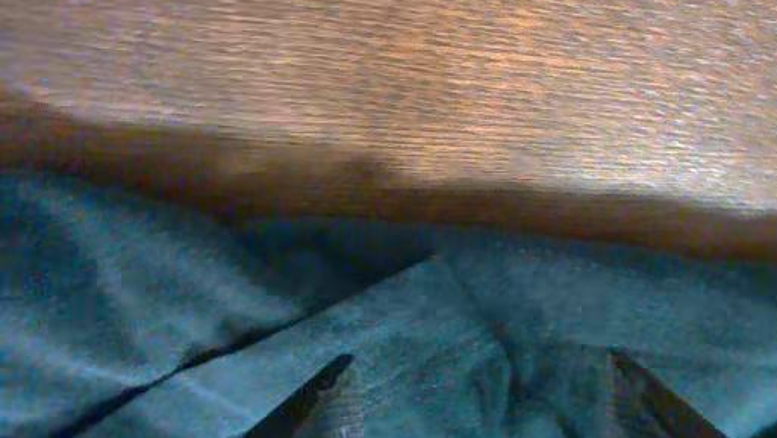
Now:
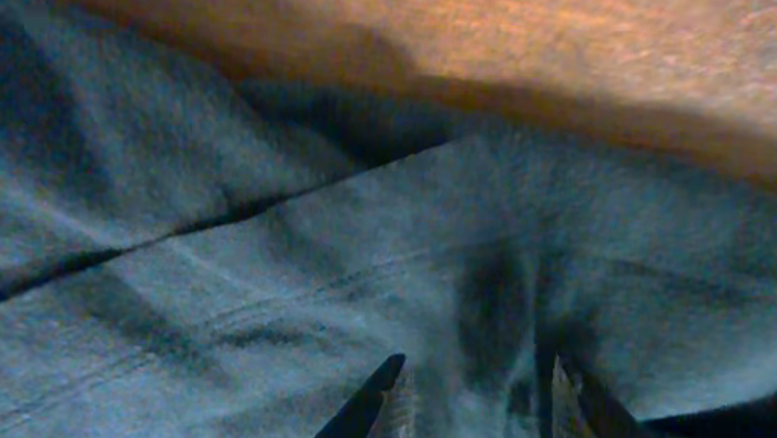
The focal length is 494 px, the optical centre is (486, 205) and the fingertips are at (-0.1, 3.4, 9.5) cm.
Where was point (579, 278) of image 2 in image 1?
[571, 368]
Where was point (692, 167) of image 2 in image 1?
[654, 256]
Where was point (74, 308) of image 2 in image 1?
out of view
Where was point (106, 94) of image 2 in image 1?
[121, 258]
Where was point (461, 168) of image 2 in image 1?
[434, 284]
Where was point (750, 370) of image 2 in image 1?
[728, 425]
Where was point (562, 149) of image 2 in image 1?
[538, 252]
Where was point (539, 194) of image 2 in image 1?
[523, 293]
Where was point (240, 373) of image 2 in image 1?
out of view
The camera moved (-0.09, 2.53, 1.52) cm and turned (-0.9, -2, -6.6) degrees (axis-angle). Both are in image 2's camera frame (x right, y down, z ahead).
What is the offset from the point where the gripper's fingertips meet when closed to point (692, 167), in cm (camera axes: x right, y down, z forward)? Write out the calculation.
Same point in image 1: (654, 256)
Lens distortion: small
Without the rotation = (654, 256) rotated by (0.9, 2, 6.6) degrees = (666, 269)
Disparity in y = 269 - 167 = 102 px
Pixels from centre = 269 - 205 = 64 px
Depth = (focal length * move down - pixels from centre * move ahead) / disparity = (494 * 2.53 - 64 * 1.52) / 102 = (1249.82 - 97.28) / 102 = 1152.54 / 102 = 11.3 cm
Right of the camera = (x - centre x) * depth / focal length = (692 - 486) * 11.3 / 494 = 4.7 cm
Down from the camera = (y - centre y) * depth / focal length = (167 - 205) * 11.3 / 494 = -0.9 cm
From the fingertips = (right, down, depth) - fingertips = (4.7, -0.9, 11.3) - (-0.1, 3.4, 9.5) = (4.8, -4.3, 1.8) cm
Is that point where the fingertips would close? no
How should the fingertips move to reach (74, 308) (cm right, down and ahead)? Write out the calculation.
Same point in image 1: out of view, so can't triangulate
Depth ~ 11.6 cm
Right of the camera = (x - centre x) * depth / focal length = (74 - 486) * 11.6 / 494 = -9.7 cm
Down from the camera = (y - centre y) * depth / focal length = (308 - 205) * 11.6 / 494 = 2.4 cm
From the fingertips = (right, down, depth) - fingertips = (-9.7, 2.4, 11.6) - (-0.1, 3.4, 9.5) = (-9.6, -1.0, 2.1) cm
Is that point where the fingertips would close? no
